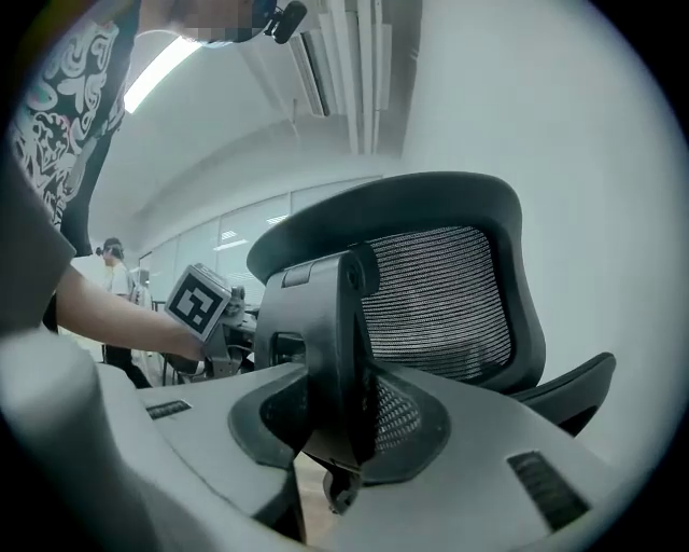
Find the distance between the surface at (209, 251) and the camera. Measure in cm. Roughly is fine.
I'd say 173 cm.
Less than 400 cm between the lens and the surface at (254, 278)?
yes
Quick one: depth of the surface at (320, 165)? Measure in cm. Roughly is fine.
About 167 cm.
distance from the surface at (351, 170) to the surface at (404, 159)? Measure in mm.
602 mm or so.
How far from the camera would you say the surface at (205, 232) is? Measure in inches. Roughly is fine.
About 70 in from the camera.
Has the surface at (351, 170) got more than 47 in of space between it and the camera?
yes
